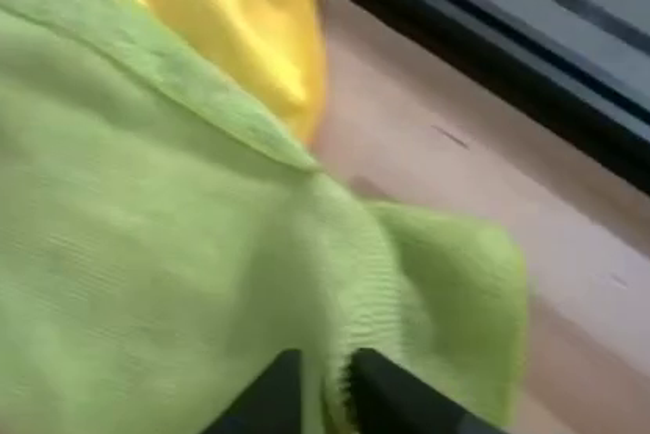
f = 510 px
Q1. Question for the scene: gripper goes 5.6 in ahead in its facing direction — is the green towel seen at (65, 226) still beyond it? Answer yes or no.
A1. No

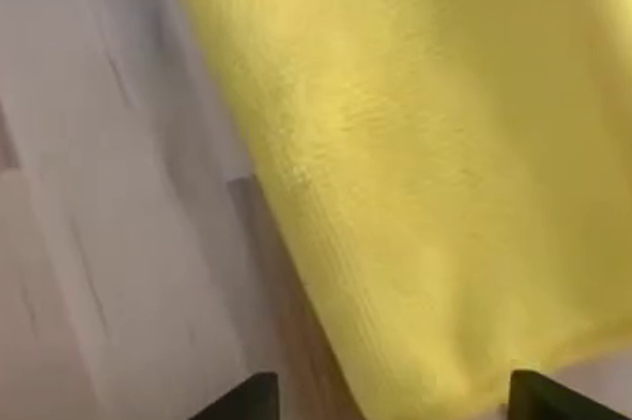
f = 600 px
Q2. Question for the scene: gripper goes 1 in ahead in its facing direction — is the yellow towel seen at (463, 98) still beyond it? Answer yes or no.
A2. Yes

